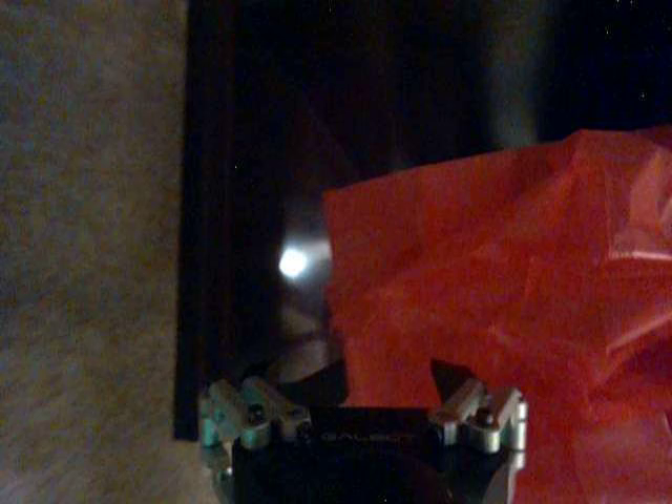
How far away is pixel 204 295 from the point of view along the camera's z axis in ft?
1.331

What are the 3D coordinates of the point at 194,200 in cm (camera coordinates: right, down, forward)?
(-17.8, -5.1, 41.8)

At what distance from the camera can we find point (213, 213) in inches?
16.32

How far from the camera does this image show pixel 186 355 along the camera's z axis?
0.400m

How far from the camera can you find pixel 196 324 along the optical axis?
0.402m

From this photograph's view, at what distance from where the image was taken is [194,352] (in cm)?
39.9

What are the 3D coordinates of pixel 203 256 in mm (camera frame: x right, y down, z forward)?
(-166, 1, 413)

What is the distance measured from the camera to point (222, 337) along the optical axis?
39.7 centimetres

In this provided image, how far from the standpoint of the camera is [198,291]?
0.408m

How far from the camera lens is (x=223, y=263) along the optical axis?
40.6 centimetres

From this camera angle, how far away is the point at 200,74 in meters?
0.443

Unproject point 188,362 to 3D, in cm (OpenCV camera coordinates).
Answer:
(-17.8, 9.4, 39.8)
